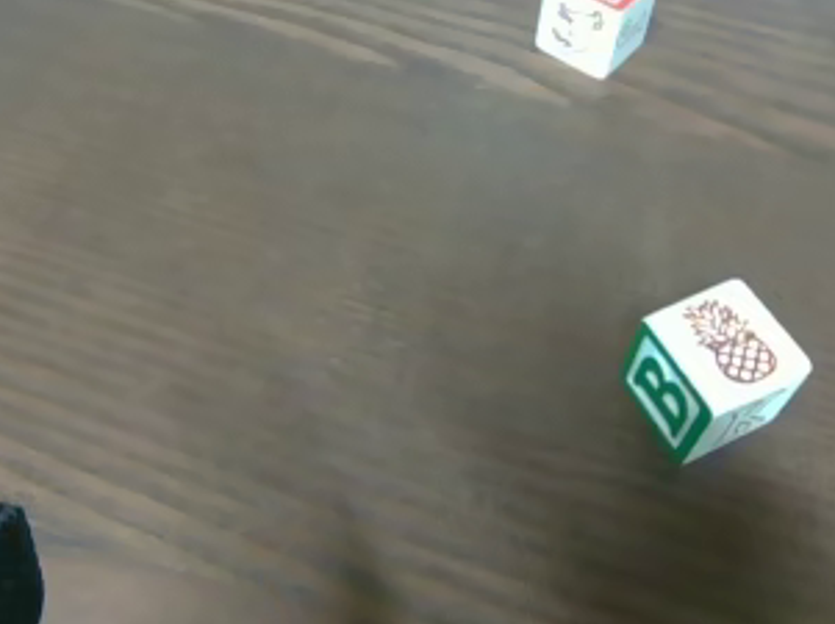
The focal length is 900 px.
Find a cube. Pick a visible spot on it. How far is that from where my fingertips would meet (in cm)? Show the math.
Where the fingertips would meet: at (433, 556), depth ≈ 9.5 cm
Cube: at (717, 361), depth ≈ 21.2 cm
Forward = object depth − fingertip depth = 21.2 − 9.5 = 11.7 cm
Right of the fingertips ≈ 6.5 cm
Down from the fingertips ≈ -0.5 cm
Straight-line distance = √(forward² + right² + down²) = √(11.7² + 6.5² + (-0.5)²) = 13.4 cm
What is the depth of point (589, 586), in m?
0.208
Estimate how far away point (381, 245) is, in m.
0.265
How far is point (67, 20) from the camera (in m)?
0.319
